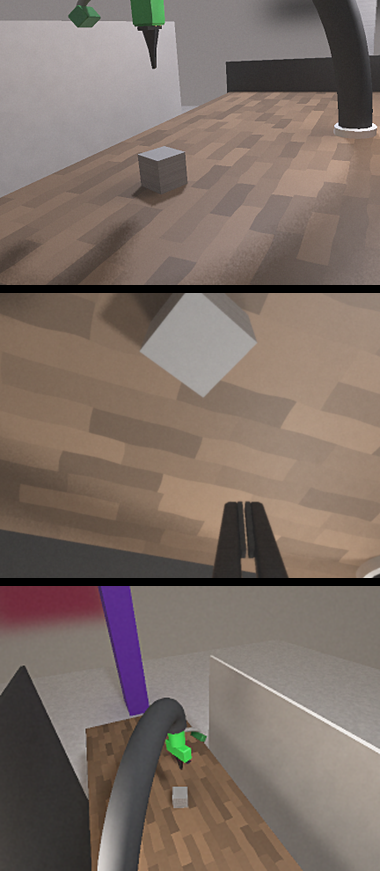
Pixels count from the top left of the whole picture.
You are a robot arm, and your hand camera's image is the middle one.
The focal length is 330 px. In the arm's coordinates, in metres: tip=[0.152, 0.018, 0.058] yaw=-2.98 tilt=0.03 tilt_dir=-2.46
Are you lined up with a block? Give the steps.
Block: at (198, 334)
Going straight down, the gripper lands at: (223, 344)
Error right in the image ≈ -0.017 m
Error up in the image ≈ 0.008 m
Image right, in the arm's axes = (cos(yaw), sin(yaw)) = (cos(-2.98), sin(-2.98)) = (-0.987, -0.161)
Image up, in the arm's axes = (-sin(yaw), cos(yaw)) = (0.161, -0.987)
Move = error right × image right + error up × image up = -0.017 × (-0.987, -0.161) + 0.008 × (0.161, -0.987) = (0.018, -0.005) m
Target = tip + move = (0.152, 0.018) + (0.018, -0.005) = (0.170, 0.013) m
Distance to move = √(0.018² + (-0.005)²) = 0.019 m
Lined up (within 0.02 m)? 0.019 < 0.02, so yes
